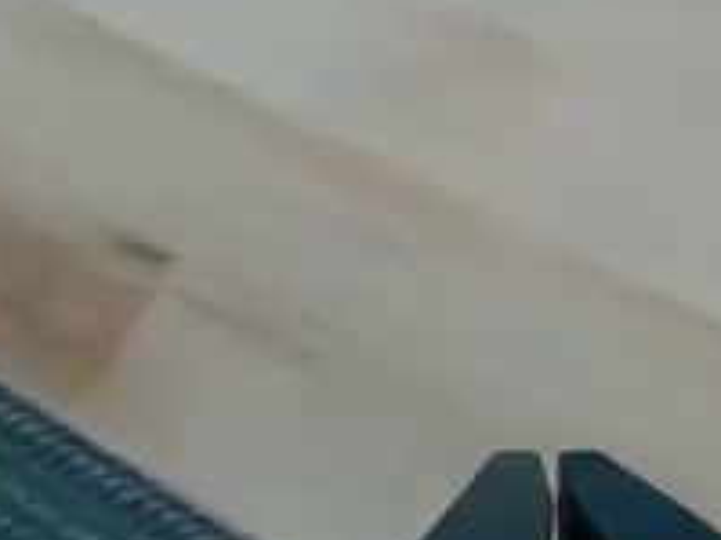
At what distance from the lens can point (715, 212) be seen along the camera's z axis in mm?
280

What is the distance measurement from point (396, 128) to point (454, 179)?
0.021 metres

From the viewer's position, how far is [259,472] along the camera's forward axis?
281 mm

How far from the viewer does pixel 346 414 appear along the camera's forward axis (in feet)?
0.922

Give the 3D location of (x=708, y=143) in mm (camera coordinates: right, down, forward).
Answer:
(86, -31, 286)

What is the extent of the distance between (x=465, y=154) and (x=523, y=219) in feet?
0.076

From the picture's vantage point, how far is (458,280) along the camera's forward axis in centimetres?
28.7

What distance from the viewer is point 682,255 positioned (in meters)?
0.278

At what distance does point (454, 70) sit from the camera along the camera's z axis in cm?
30.6

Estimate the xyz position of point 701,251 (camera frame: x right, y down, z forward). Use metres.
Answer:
(0.082, -0.004, 0.278)

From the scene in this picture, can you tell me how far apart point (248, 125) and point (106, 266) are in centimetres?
5.1

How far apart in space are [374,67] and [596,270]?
8.0 cm

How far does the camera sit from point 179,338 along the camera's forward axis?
29.6 centimetres

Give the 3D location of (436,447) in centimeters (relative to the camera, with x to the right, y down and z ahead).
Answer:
(1.8, 4.2, 27.4)

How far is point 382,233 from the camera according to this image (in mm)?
295

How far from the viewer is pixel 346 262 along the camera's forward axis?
0.967ft
